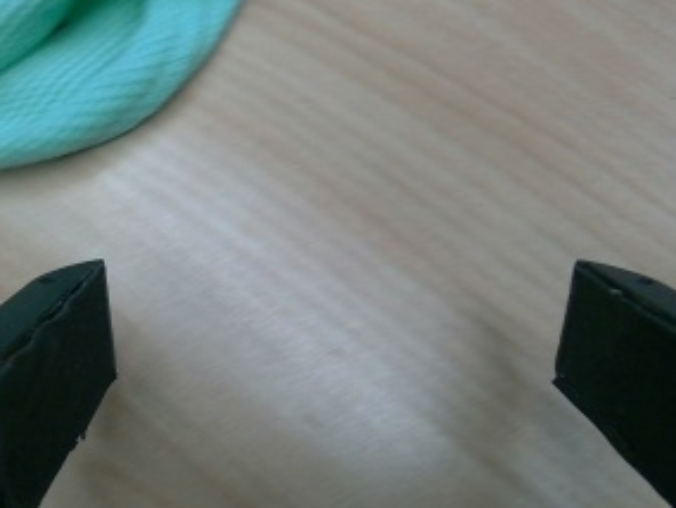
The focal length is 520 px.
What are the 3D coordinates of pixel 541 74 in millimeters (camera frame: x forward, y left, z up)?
(143, -55, 48)

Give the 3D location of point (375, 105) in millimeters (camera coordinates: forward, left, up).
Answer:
(133, -9, 38)

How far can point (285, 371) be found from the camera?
0.106m

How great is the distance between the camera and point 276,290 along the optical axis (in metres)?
0.112

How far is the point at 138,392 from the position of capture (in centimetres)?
10.0

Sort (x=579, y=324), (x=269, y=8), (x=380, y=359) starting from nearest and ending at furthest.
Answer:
(x=579, y=324) → (x=380, y=359) → (x=269, y=8)

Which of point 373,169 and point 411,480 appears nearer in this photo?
point 411,480

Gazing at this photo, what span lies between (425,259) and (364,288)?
0.016 metres

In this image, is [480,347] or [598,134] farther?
[598,134]

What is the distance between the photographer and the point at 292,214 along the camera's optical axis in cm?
11.8

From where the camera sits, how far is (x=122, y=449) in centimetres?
9.6

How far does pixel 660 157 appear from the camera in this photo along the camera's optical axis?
0.456 ft

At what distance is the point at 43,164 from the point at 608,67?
0.490 feet

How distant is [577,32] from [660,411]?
11.7cm

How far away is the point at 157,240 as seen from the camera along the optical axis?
0.366ft

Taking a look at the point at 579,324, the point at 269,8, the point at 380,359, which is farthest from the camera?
the point at 269,8

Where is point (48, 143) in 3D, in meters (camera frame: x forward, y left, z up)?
(0.109, 0.064, 0.025)

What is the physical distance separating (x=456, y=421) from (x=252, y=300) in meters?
0.049

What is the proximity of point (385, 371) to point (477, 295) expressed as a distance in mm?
28

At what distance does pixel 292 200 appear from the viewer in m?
0.120

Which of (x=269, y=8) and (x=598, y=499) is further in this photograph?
(x=269, y=8)

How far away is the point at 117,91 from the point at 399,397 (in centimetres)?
9.2

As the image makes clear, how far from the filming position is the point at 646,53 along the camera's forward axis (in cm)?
15.1
